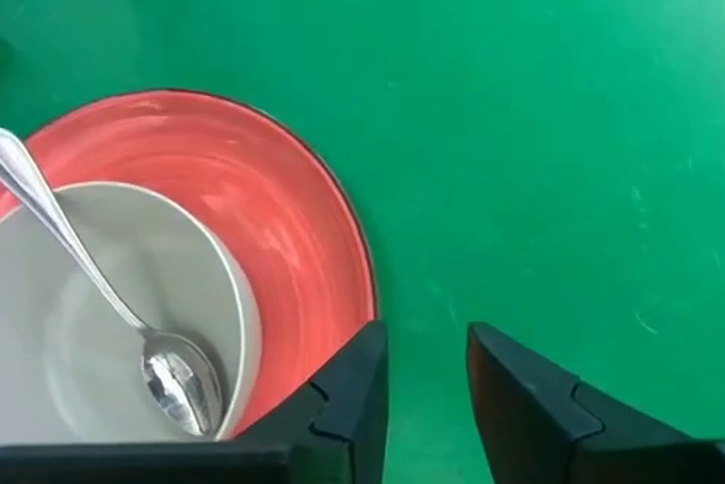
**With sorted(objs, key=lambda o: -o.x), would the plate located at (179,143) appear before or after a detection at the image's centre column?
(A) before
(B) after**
(B)

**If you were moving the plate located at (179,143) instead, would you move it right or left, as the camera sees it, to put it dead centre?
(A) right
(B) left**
(A)

